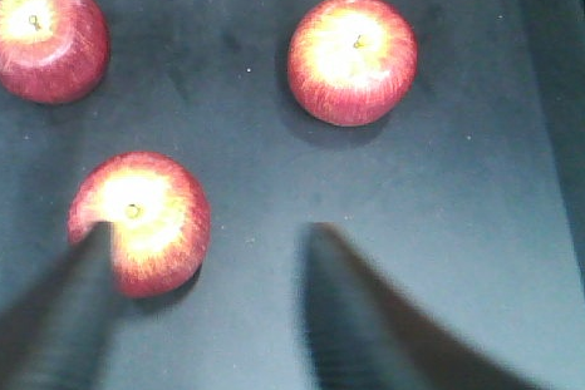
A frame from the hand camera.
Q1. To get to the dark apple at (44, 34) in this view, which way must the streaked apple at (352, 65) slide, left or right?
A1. left

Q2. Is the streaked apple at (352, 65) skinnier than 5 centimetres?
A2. no

